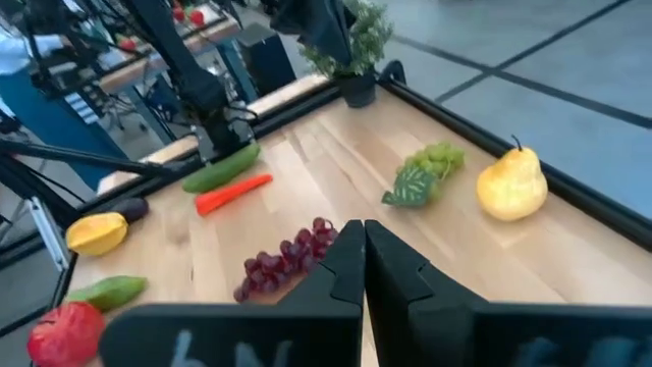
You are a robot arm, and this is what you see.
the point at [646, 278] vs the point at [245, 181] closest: The point at [646, 278]
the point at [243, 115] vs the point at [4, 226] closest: The point at [243, 115]
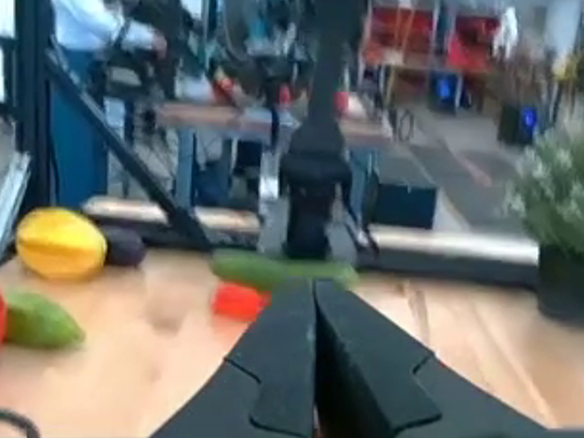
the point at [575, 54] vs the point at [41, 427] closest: The point at [41, 427]
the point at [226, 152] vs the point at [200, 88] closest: The point at [200, 88]
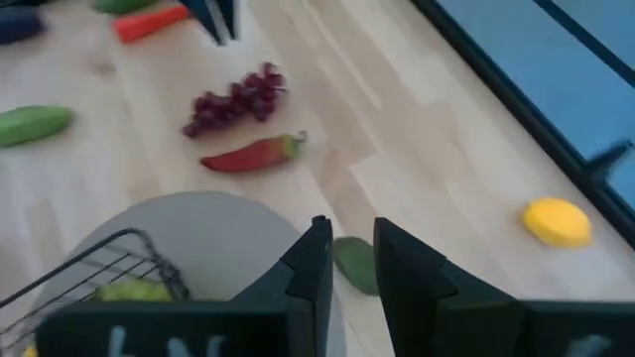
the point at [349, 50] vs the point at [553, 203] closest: The point at [553, 203]
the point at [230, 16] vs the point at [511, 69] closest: The point at [230, 16]
